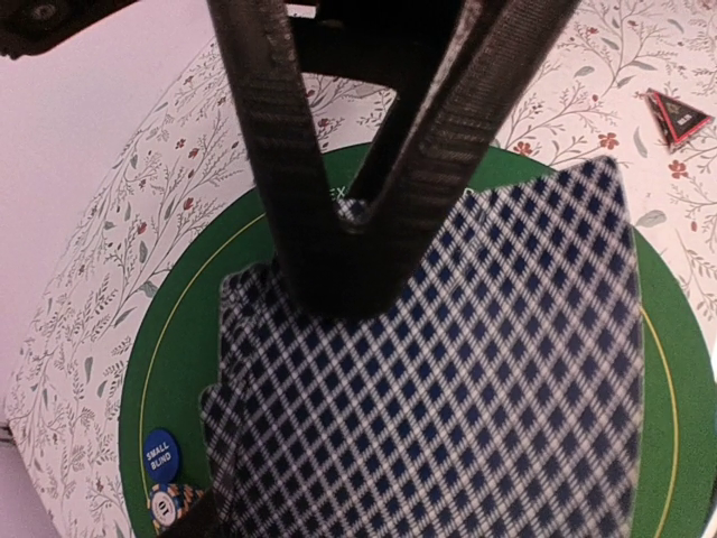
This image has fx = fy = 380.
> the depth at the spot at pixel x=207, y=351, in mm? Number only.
295
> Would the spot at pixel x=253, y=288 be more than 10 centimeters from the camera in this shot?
no
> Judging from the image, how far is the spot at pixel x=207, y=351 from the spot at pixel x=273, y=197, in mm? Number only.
282
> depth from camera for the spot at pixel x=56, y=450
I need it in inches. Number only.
12.8
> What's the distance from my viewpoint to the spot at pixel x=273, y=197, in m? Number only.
0.050
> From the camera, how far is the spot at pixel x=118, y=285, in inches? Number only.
14.7
